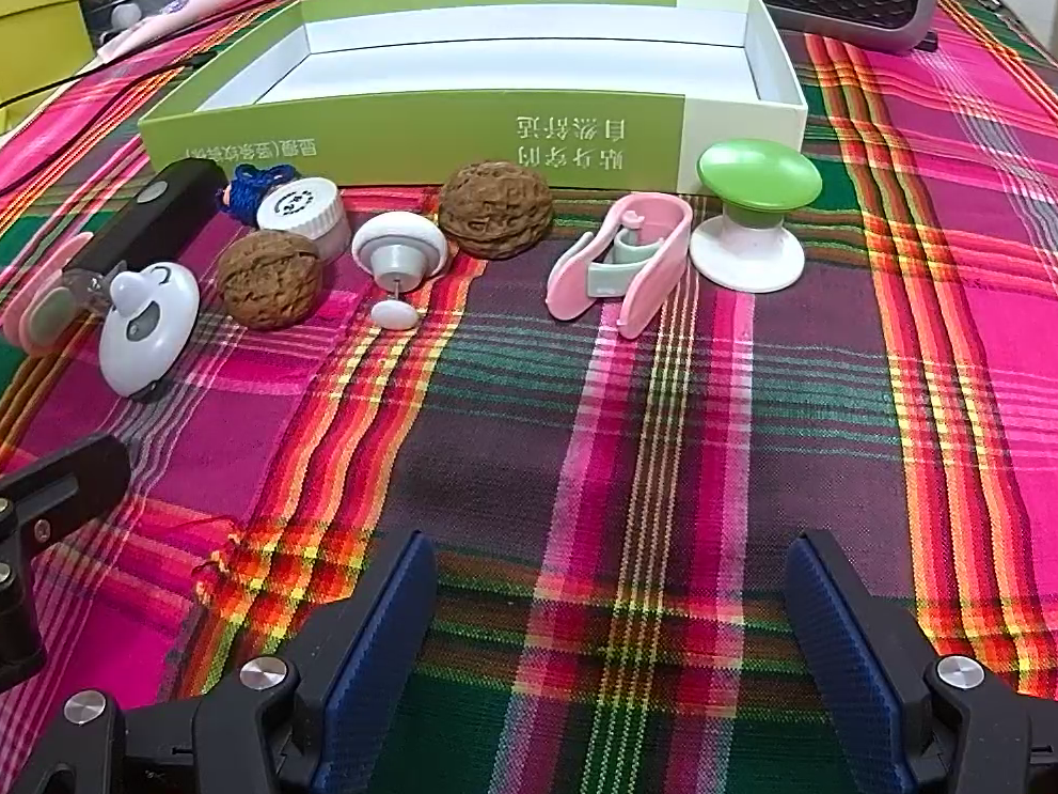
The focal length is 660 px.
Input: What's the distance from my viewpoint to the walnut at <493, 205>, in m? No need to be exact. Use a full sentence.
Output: In this image, the depth of the walnut at <493, 205> is roughly 0.17 m.
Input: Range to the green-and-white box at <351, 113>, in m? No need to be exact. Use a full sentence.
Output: From where the picture was taken, the green-and-white box at <351, 113> is about 0.19 m away.
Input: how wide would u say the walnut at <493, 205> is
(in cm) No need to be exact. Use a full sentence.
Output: A grasp on the walnut at <493, 205> requires a jaw opening of about 3 cm.
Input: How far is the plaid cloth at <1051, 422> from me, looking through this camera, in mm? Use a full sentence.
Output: Along the camera's viewing axis, the plaid cloth at <1051, 422> is 144 mm out.
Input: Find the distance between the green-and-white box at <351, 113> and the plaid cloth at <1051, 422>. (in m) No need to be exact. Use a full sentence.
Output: The plaid cloth at <1051, 422> lies at a distance from the green-and-white box at <351, 113> of about 0.23 m.
